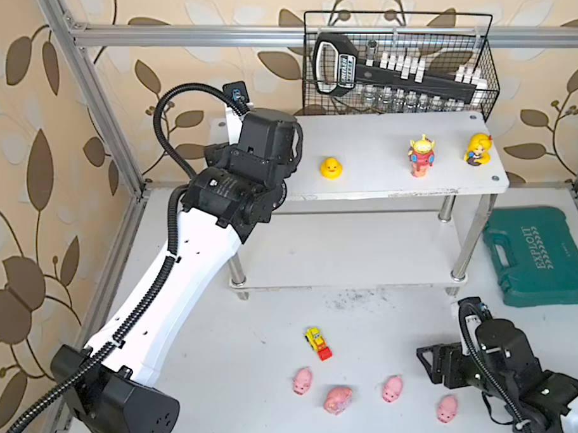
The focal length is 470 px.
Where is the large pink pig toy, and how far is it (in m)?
(335, 400), 0.824 m
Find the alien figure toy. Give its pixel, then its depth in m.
(421, 157), 0.716 m
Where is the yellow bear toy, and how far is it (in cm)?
(476, 152), 76.1 cm
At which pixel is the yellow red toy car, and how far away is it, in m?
(315, 337), 0.929 m
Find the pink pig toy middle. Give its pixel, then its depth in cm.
(391, 390), 86.2 cm
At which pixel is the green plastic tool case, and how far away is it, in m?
(534, 256), 1.011 m
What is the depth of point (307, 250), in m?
1.009
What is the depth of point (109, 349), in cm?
42.9
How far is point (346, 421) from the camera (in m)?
0.848
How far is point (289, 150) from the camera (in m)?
0.572
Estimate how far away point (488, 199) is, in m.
0.783
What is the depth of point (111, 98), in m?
1.060
